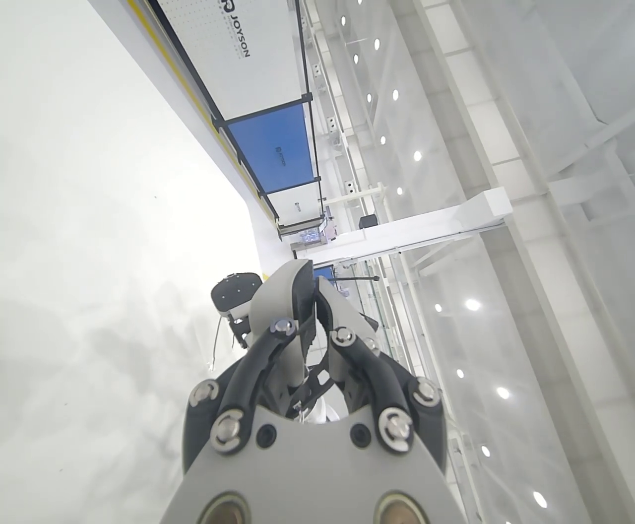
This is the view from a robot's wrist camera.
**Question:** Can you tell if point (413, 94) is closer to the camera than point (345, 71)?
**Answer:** Yes

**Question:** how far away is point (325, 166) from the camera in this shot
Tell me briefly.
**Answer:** Roughly 5.31 m from the viewpoint.

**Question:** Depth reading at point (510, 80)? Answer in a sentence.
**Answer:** The depth is 2.54 m.

